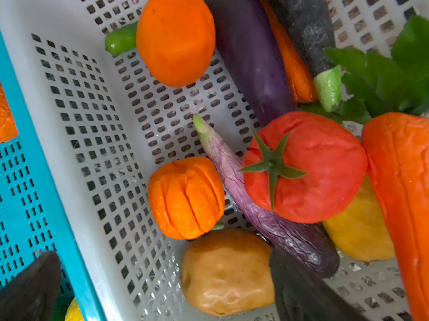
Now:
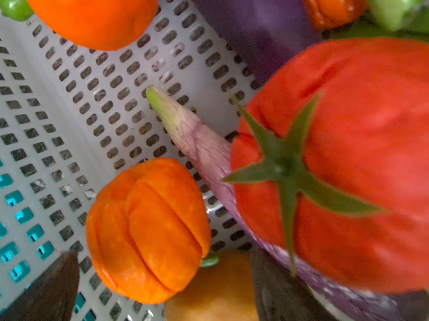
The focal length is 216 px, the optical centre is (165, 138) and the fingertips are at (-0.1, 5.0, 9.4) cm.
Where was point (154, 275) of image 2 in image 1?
[195, 218]
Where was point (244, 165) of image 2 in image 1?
[251, 163]
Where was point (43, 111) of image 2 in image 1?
[116, 115]
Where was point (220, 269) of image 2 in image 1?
[223, 233]
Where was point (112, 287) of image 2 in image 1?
[164, 226]
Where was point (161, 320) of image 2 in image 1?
[179, 263]
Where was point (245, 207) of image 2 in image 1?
[250, 185]
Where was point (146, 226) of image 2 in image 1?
[195, 189]
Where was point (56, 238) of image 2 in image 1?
[117, 202]
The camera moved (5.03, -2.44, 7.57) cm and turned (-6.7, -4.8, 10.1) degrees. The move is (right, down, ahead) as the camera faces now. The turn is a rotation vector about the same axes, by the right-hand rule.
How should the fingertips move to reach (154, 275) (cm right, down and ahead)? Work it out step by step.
Same point in image 1: (195, 218)
Lens distortion: small
Corrected for the turn = (195, 218) rotated by (6.7, 4.8, -10.1) degrees = (224, 184)
Shift in y = 184 - 275 = -91 px
Pixels from centre = 184 - 138 = 46 px
Depth = (focal length * move down - pixels from centre * move ahead) / shift = (216 * (-2.44) - 46 * 7.57) / (-91) = (-527.04 - 348.22) / (-91) = -875.26 / (-91) = 9.6 cm
Right of the camera ≈ -0.5 cm
Down from the camera ≈ 5.7 cm
From the fingertips = (right, down, depth) - fingertips = (-0.5, 5.7, 9.6) - (-0.1, 5.0, 9.4) = (-0.4, 0.7, 0.2) cm
Between the fingers? yes
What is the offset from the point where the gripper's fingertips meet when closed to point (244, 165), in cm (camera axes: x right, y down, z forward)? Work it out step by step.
Same point in image 1: (251, 163)
Lens distortion: small
Corrected for the turn = (251, 163) rotated by (6.7, 4.8, -10.1) degrees = (273, 121)
Shift in y = 121 - 165 = -44 px
Pixels from centre = 121 - 138 = -17 px
Depth = (focal length * move down - pixels from centre * move ahead) / shift = (216 * (-2.44) - (-17) * 7.57) / (-44) = (-527.04 - (-128.69)) / (-44) = -398.35 / (-44) = 9.1 cm
Right of the camera = (x - centre x) * depth / focal length = (244 - 165) * 9.1 / 216 = 3.3 cm
Down from the camera = (y - centre y) * depth / focal length = (165 - 138) * 9.1 / 216 = 1.1 cm
From the fingertips = (right, down, depth) - fingertips = (3.3, 1.1, 9.1) - (-0.1, 5.0, 9.4) = (3.4, -3.9, -0.3) cm
Between the fingers? no
